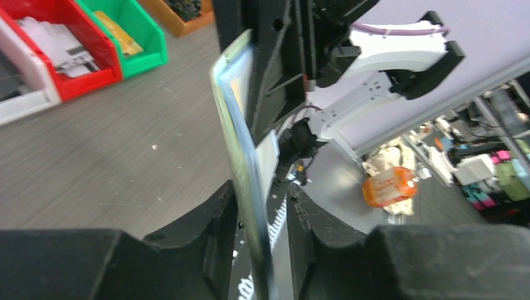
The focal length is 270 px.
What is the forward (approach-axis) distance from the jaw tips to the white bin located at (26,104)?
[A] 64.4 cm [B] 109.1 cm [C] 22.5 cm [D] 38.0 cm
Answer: C
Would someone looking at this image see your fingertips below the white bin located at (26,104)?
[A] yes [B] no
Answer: A
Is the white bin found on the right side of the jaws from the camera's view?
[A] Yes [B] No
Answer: B
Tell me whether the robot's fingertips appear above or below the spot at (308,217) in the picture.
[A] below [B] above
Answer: B
